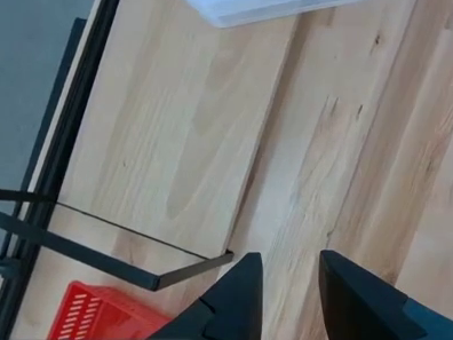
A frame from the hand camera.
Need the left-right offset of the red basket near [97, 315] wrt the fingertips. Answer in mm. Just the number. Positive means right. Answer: -192
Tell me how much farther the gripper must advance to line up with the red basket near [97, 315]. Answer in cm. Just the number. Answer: 25.8
